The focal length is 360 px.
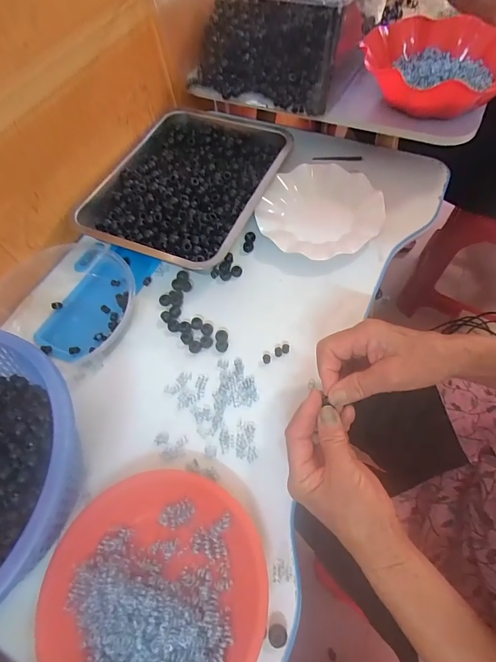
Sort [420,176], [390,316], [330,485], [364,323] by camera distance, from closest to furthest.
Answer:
[330,485] → [364,323] → [420,176] → [390,316]

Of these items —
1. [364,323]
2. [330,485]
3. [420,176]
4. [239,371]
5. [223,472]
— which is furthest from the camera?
[420,176]

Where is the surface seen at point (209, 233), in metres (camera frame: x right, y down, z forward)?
(-0.054, -0.137, 0.510)

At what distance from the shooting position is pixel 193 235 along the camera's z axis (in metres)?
0.511

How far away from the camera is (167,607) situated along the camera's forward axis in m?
0.307

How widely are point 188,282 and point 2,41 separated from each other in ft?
1.031

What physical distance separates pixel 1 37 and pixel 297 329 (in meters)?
0.443

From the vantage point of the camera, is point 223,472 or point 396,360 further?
point 223,472

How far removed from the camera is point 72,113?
491 millimetres

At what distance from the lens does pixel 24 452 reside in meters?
0.354

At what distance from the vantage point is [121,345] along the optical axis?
47.0cm

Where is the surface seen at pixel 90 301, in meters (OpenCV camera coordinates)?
(-0.214, -0.040, 0.497)

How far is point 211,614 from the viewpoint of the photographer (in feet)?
1.021

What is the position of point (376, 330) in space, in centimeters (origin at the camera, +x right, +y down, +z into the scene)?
(11.7, 0.0, 32.2)

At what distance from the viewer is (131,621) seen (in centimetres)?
29.8

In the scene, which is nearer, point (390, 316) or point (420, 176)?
point (420, 176)

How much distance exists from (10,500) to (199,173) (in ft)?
1.572

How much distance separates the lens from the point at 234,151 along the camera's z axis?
601mm

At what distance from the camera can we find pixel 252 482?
370 millimetres

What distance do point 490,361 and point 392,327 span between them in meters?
0.091

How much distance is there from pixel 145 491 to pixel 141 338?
0.189 m

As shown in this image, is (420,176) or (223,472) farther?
(420,176)

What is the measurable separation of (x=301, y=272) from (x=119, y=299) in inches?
9.81
